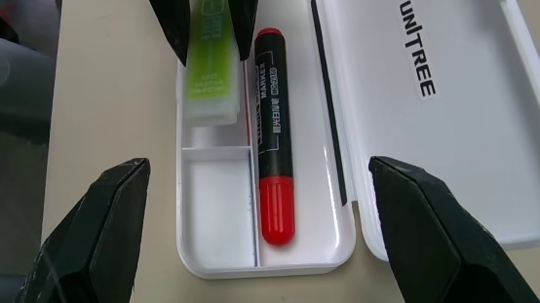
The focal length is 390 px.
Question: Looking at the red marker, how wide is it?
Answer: 0.016 m

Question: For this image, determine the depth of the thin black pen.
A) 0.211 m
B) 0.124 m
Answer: A)

